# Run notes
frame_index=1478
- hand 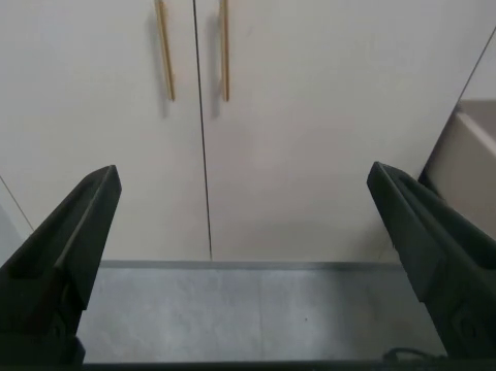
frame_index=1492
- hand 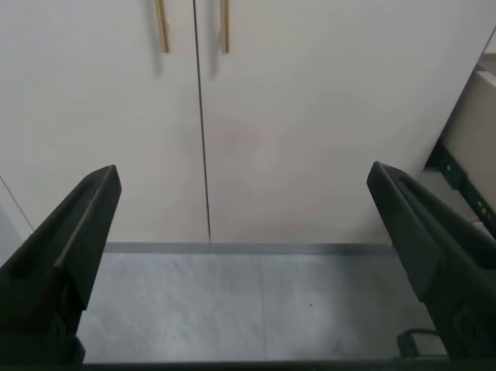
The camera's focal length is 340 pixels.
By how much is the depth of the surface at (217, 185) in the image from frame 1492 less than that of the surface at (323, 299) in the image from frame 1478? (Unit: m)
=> 0.238 meters
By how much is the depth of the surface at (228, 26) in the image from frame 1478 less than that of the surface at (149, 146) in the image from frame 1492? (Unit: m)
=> 0.156 meters
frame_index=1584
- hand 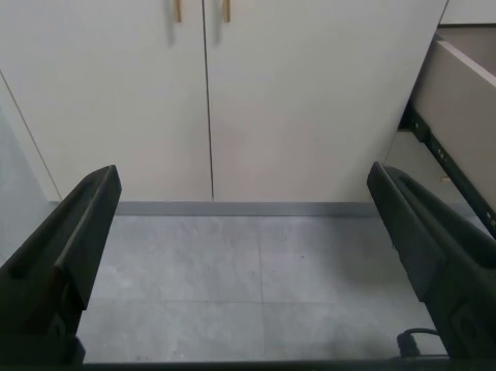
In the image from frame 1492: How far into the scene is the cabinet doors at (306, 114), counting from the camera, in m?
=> 0.567 meters
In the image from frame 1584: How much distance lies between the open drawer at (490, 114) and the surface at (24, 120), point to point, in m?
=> 0.860 meters
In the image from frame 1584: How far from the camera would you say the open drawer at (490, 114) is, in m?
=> 0.530 meters
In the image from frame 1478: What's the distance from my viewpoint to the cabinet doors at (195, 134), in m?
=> 0.580 meters
